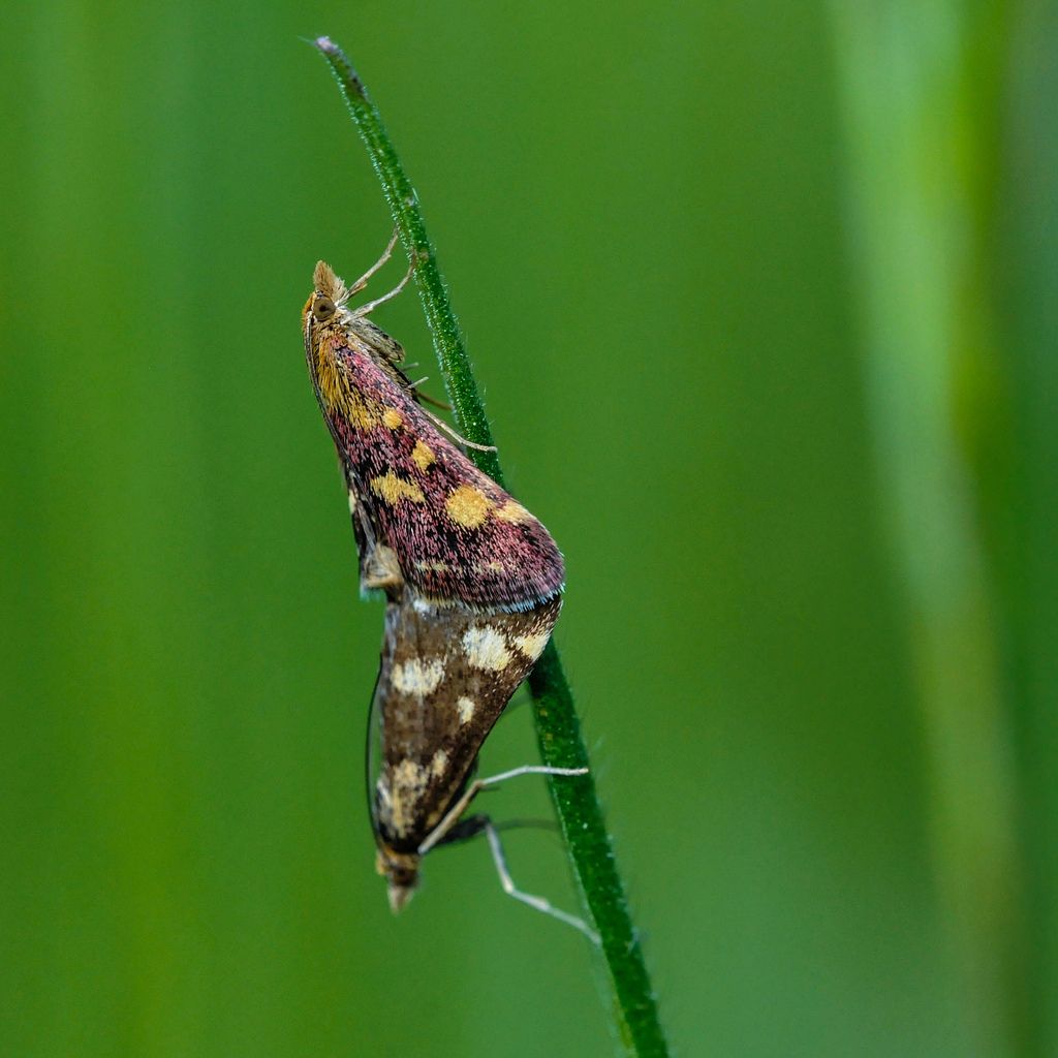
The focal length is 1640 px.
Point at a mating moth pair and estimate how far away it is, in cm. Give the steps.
Position in the image: (429, 584)
Edges: (392, 240), (508, 891)
Size in pixels = √((508 − 392)² + (891 − 240)²) = 661 px
Actual size ≈ 1.8 cm
Distance = focal length × actual size ÷ size in pixels = 1640 × 1.8 ÷ 661 = 4.5 cm
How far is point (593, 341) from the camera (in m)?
0.052
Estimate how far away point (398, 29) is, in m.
0.050
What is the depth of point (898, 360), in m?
0.039
